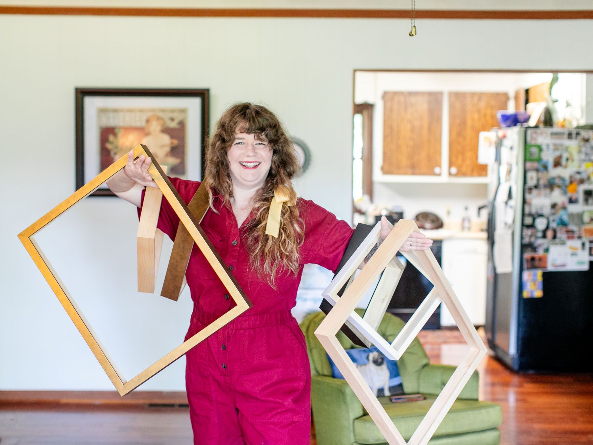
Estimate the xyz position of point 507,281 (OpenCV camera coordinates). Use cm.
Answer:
(147, 41, 397)

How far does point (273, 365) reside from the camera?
159 cm

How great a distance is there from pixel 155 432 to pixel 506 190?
9.13 ft

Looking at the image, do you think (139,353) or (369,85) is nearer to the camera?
(139,353)

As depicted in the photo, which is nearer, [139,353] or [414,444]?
[414,444]

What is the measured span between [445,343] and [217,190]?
3440mm

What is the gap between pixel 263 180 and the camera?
65.6 inches

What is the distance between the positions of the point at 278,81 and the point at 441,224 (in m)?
2.81

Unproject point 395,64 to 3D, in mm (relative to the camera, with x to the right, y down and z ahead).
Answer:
(541, -862, 3101)

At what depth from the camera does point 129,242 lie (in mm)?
3143

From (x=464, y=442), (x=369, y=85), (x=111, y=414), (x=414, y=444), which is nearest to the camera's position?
(x=414, y=444)

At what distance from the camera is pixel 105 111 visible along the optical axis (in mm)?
3078

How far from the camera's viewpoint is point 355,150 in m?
5.80

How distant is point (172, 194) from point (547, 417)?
2.65 meters

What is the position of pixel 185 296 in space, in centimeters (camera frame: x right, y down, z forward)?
(-62, 41, 314)

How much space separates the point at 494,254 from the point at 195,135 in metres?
2.34

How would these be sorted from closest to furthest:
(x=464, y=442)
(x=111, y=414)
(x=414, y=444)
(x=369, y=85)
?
(x=414, y=444), (x=464, y=442), (x=111, y=414), (x=369, y=85)

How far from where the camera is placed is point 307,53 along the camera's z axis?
10.2 ft

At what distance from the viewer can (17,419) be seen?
9.70 feet

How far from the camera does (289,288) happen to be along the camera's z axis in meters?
1.64

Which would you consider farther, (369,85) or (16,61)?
(369,85)

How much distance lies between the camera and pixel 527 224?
383cm

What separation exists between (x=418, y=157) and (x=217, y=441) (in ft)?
13.6
